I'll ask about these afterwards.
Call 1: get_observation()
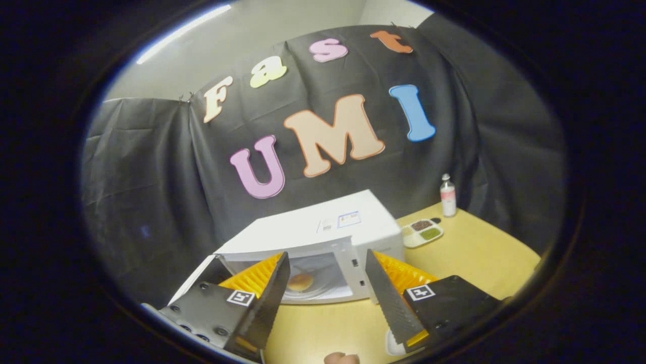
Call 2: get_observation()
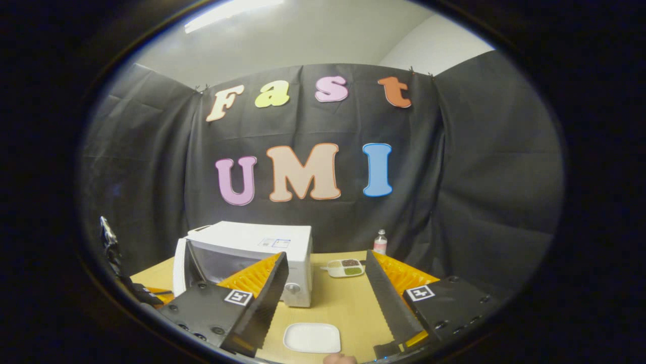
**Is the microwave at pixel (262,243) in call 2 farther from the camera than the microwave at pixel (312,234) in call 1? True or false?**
True

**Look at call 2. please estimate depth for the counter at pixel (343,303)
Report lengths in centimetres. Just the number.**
41.5

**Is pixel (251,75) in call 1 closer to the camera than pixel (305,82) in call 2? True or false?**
True

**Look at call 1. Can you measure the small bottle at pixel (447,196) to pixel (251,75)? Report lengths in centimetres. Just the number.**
114.1

